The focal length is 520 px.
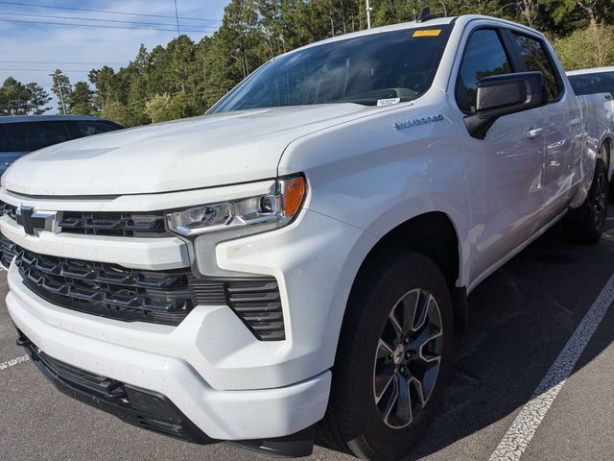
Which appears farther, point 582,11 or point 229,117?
point 582,11

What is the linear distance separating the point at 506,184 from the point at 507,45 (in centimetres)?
112

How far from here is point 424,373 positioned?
7.52ft

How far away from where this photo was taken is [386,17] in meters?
56.7

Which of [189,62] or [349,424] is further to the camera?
[189,62]

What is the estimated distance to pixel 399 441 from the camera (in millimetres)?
2105

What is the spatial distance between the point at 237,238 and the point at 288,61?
7.34 ft

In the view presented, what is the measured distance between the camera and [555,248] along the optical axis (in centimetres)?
503

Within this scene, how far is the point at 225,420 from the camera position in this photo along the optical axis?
5.32 feet

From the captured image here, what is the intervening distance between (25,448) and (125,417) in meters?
1.05

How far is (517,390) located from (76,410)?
7.65 ft

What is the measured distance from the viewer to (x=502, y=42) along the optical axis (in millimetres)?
3316

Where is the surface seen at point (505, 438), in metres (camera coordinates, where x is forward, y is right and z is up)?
(2.29, 0.87, -0.91)

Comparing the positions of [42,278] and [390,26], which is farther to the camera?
[390,26]

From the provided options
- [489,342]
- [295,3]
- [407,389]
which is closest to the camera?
[407,389]

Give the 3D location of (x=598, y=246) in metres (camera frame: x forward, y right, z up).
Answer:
(5.02, 2.81, -0.15)

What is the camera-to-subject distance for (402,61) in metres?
2.76

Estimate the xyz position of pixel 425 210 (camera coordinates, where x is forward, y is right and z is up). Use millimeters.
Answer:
(2109, 480, 80)

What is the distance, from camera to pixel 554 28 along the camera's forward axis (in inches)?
1882

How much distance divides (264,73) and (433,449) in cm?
259

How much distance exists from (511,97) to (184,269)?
1.75 meters

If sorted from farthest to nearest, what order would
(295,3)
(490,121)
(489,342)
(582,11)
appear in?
(295,3)
(582,11)
(489,342)
(490,121)

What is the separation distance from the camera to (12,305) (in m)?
2.29
